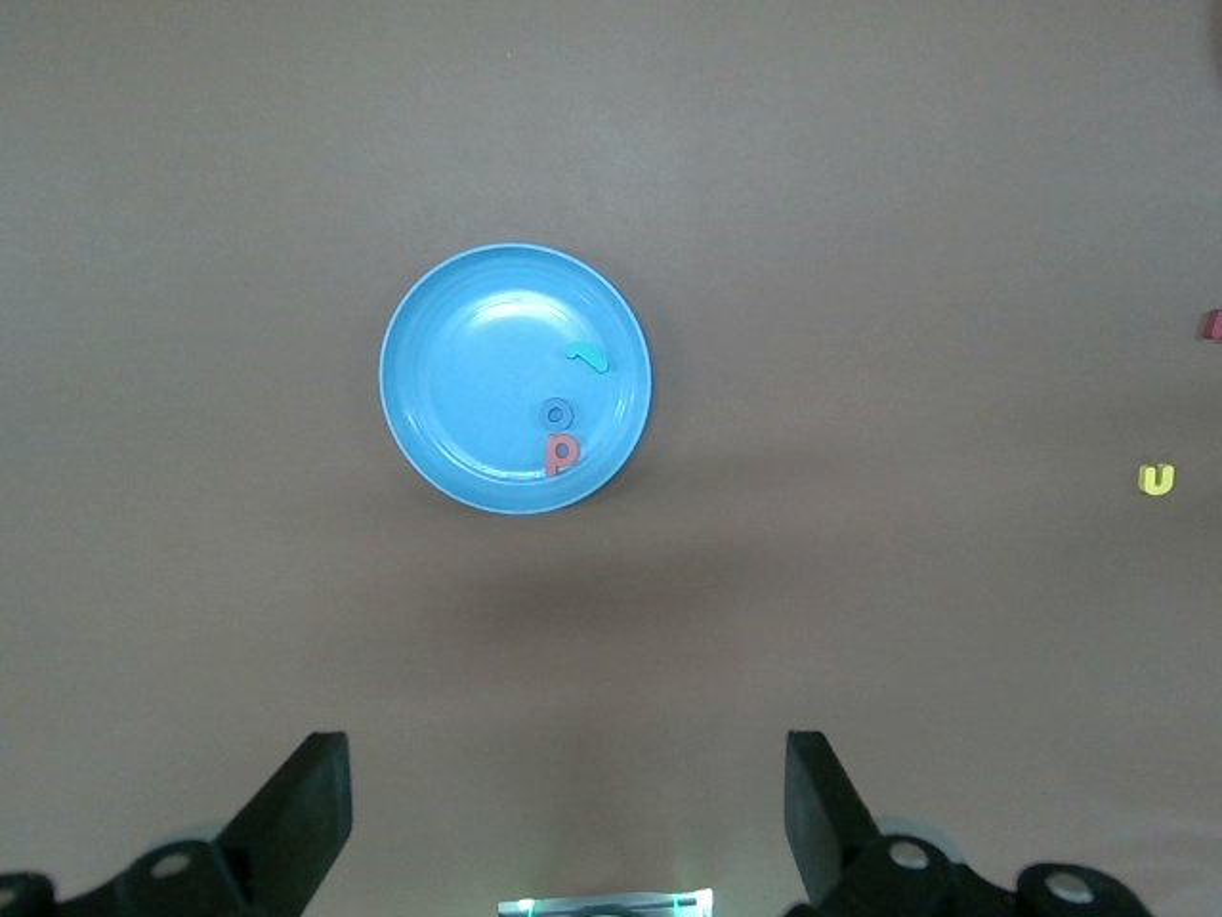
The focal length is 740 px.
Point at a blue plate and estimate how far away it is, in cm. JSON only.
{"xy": [516, 354], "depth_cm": 55.5}
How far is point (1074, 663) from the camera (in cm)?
62.5
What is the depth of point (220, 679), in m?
0.605
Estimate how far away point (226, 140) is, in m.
0.523
